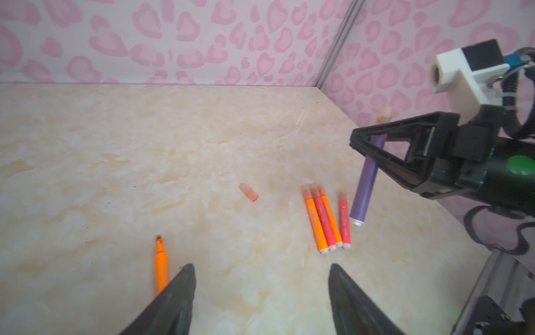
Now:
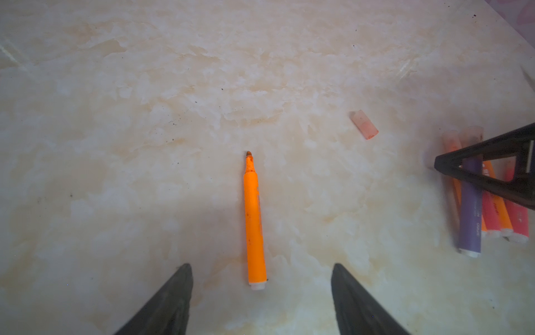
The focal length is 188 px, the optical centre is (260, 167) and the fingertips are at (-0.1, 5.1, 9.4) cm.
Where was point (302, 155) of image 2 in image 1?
[204, 226]
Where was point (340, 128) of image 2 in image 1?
[233, 198]
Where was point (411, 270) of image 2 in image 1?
[287, 291]
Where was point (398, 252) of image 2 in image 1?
[278, 280]
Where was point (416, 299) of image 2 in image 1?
[292, 311]
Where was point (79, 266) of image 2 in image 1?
out of view
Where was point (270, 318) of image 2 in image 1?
out of view
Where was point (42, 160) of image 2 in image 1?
out of view
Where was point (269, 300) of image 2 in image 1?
out of view
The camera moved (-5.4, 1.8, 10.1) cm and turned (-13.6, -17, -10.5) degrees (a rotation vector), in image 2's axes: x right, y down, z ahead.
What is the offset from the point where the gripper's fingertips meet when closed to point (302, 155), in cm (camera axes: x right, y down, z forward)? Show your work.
Match in image 1: (204, 226)
Lens distortion: small
With the camera's turn undone = (204, 226) rotated by (13.6, 17, 10.5) degrees = (257, 173)
Parallax in x = 257 - 302 = -45 px
Pixels from centre = 257 - 260 = -3 px
Depth = (focal length × move right - pixels from centre × move ahead) / parallax = (188 × (-5.4) - (-3) × 10.1) / (-45) = (-1015.2 - (-30.3)) / (-45) = -984.9 / (-45) = 21.9 cm
Right of the camera = (x - centre x) × depth / focal length = (302 - 260) × 21.9 / 188 = 4.9 cm
Down from the camera = (y - centre y) × depth / focal length = (155 - 167) × 21.9 / 188 = -1.4 cm
From the fingertips = (right, down, depth) - fingertips = (4.9, -1.4, 21.9) - (-0.1, 5.1, 9.4) = (5.0, -6.5, 12.5) cm
Is that point where the fingertips would close? no
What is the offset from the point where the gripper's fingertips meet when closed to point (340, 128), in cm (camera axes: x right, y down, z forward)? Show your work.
Match in image 1: (233, 198)
Lens distortion: small
With the camera's turn undone = (233, 198) rotated by (13.6, 17, 10.5) degrees = (288, 153)
Parallax in x = 288 - 340 = -52 px
Pixels from centre = 288 - 260 = 28 px
Depth = (focal length × move right - pixels from centre × move ahead) / parallax = (188 × (-5.4) - 28 × 10.1) / (-52) = (-1015.2 - 282.8) / (-52) = -1298 / (-52) = 25.0 cm
Right of the camera ≈ 10.7 cm
Down from the camera ≈ -4.8 cm
From the fingertips = (right, down, depth) - fingertips = (10.7, -4.8, 25.0) - (-0.1, 5.1, 9.4) = (10.8, -9.9, 15.6) cm
Is that point where the fingertips would close? no
